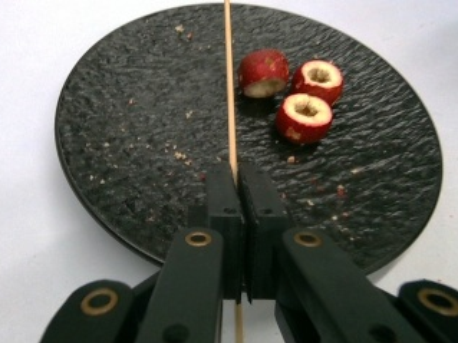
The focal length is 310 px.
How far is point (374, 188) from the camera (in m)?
0.157
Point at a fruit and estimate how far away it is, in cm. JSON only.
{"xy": [264, 65], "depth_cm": 17.5}
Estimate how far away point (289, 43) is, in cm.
22.2
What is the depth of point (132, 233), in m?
0.127
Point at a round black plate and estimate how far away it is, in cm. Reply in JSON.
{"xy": [142, 111], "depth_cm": 17.9}
